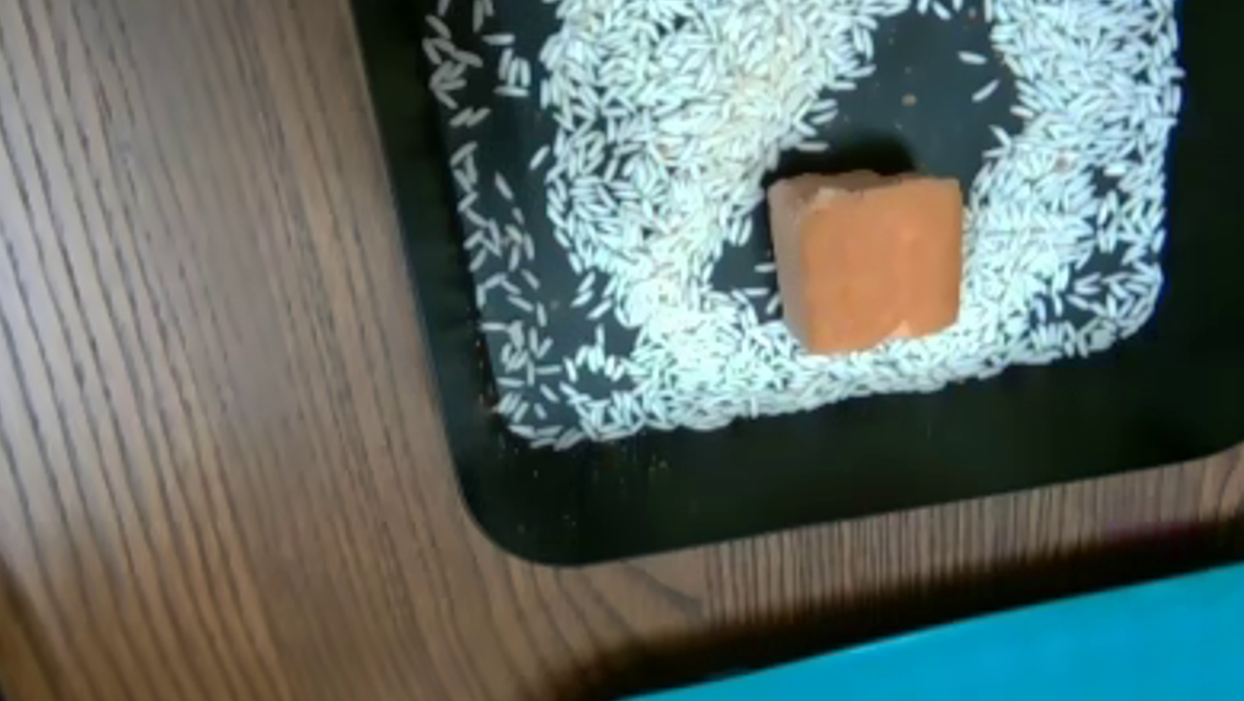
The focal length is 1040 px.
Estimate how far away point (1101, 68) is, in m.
0.231
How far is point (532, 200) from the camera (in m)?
0.240
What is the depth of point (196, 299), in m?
0.249
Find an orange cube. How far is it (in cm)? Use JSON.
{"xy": [868, 260], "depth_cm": 22.5}
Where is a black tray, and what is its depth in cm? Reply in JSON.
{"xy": [877, 475], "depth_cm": 26.1}
